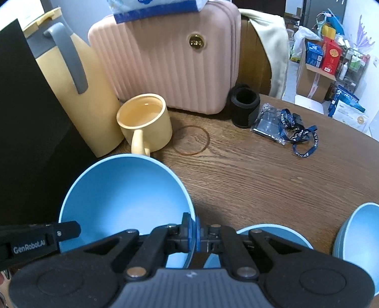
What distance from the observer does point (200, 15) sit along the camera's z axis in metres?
0.223

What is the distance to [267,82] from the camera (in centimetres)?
52.9

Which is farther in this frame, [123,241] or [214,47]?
[214,47]

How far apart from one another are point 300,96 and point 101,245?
1.978 m

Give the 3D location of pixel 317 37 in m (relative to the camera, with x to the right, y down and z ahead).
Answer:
(1.310, -1.276, 1.326)

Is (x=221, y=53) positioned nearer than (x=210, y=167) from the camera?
Yes

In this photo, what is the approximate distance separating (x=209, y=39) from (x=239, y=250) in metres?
0.288

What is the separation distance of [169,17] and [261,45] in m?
0.332

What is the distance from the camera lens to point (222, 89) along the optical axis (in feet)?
1.092

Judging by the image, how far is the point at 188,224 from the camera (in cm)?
11.5

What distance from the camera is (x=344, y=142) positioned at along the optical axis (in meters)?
0.339

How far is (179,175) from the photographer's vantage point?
0.333 metres

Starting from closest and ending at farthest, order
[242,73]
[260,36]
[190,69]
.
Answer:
[190,69] < [260,36] < [242,73]

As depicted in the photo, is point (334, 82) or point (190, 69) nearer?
point (190, 69)

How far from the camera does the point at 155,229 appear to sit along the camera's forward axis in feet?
0.308

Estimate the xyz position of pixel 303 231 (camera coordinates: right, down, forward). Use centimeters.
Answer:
(18.9, 12.2, 24.7)

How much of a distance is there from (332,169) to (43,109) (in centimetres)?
51.5

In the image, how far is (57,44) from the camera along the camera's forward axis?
0.165 meters

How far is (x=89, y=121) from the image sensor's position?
0.989 feet

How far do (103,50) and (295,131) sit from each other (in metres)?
0.449

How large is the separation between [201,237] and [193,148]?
0.273 m

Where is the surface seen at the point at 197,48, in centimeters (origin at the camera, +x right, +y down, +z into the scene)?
(1.3, -17.5, 27.3)

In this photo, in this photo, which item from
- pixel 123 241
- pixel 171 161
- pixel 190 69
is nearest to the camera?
pixel 123 241
